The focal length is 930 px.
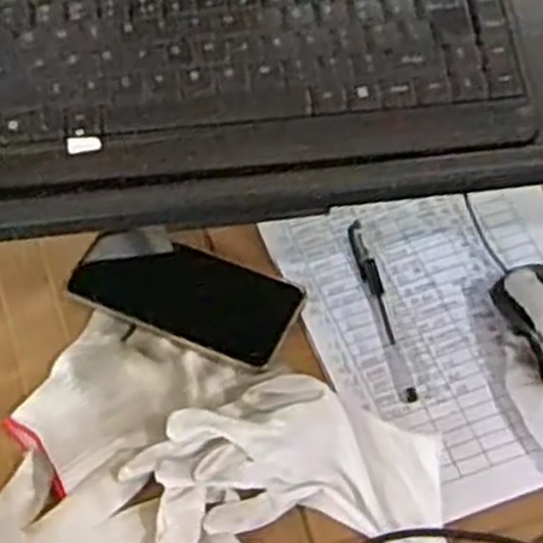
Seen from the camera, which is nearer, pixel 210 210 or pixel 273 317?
pixel 210 210

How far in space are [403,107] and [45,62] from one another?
201 millimetres

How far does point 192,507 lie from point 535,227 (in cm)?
33.1

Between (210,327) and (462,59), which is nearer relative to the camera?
(462,59)

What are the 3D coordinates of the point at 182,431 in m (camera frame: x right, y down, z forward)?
(-0.057, 0.103, 0.591)

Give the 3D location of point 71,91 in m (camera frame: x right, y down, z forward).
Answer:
(-0.110, -0.099, 0.515)

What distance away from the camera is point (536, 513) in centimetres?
59.7

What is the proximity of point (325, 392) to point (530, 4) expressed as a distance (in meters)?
0.265

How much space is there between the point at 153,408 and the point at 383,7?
0.295 meters

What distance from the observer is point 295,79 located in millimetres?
521

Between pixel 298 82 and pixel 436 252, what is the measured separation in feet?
0.731

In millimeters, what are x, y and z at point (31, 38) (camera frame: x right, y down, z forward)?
(-137, -132, 535)

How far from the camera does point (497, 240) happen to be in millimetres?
696

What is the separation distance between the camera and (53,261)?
0.700m

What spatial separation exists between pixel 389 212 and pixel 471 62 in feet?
0.653

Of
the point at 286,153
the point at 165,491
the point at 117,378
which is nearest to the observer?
the point at 286,153

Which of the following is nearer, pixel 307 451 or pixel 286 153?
pixel 286 153

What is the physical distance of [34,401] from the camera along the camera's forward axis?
62.8cm

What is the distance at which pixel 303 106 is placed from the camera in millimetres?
514

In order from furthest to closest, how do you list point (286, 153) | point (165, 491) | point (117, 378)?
point (117, 378) > point (165, 491) > point (286, 153)

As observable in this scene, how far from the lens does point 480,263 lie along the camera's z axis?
68.8 centimetres

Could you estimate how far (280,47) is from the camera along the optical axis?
531mm

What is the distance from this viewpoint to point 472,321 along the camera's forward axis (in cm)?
66.2
